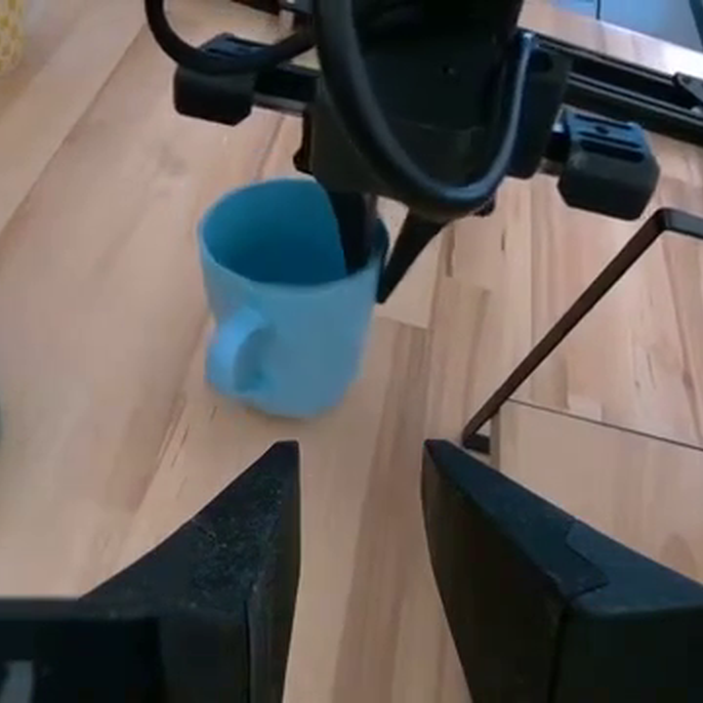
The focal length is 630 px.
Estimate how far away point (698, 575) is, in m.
0.30
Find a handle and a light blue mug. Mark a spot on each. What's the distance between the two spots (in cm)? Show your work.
Handle: at (237, 340), depth ≈ 27.0 cm
Light blue mug: at (293, 309), depth ≈ 27.7 cm
Difference across the image ≈ 2.8 cm
Depth difference = 27.7 - 27.0 = 0.7 cm
Straight-line distance = √(difference across the image² + depth difference²) = √(2.8² + 0.7²) = 2.9 cm
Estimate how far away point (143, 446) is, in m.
0.33
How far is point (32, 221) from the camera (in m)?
0.39
